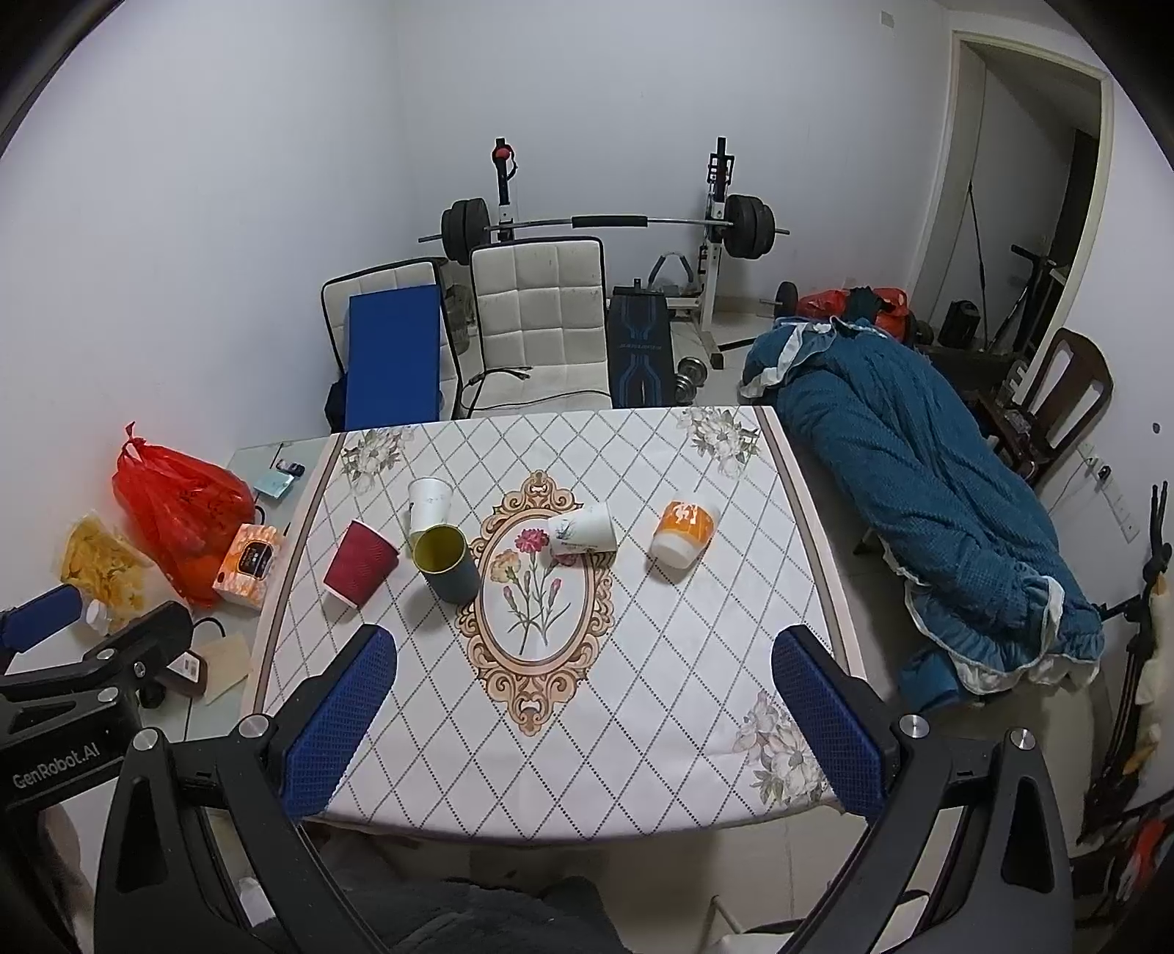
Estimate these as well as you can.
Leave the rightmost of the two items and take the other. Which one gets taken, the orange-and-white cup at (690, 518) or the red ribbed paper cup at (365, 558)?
The red ribbed paper cup
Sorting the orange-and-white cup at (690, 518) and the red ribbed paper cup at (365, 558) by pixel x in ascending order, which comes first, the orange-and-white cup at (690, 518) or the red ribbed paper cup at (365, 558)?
The red ribbed paper cup
